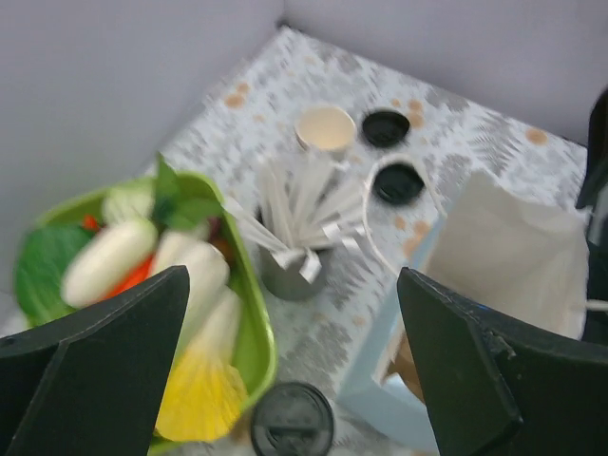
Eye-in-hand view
The surface at (211, 17) is farther from the camera than the surface at (40, 97) by 19.8 cm.
The surface at (146, 421) lies at roughly 11.0 cm from the camera.
The surface at (21, 97) sits 42.7 cm from the camera.
Of the surface at (38, 281) and the surface at (251, 329), the one farther from the camera is the surface at (251, 329).
Relative to the camera, the surface at (281, 333) sits at a depth of 53.7 cm.
distance from the surface at (146, 421) to the surface at (281, 333) is roughly 43.7 cm
A straight line from the surface at (211, 17) to the surface at (21, 97) would be 35.2 cm long.
Going straight from the surface at (38, 281) to the surface at (40, 97) covers 22.2 cm.
